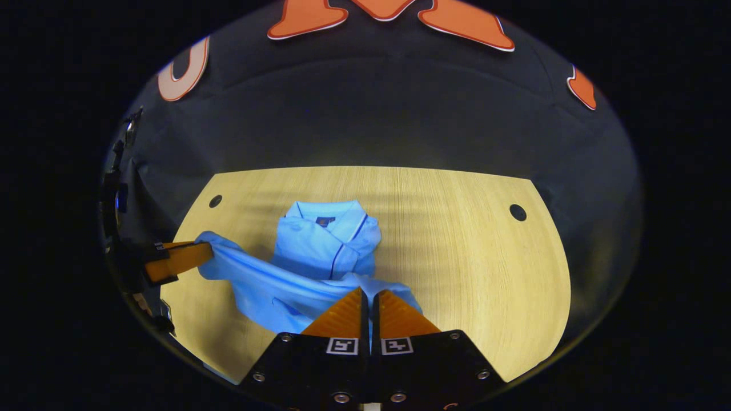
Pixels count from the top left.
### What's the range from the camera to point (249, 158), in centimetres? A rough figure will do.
44 centimetres

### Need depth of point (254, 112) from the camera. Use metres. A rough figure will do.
0.28 metres

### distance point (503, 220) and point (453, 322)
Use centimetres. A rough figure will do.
29 centimetres

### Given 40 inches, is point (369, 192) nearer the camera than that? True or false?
true

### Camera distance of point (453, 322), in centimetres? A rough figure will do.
22 centimetres

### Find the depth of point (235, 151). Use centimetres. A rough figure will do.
40 centimetres

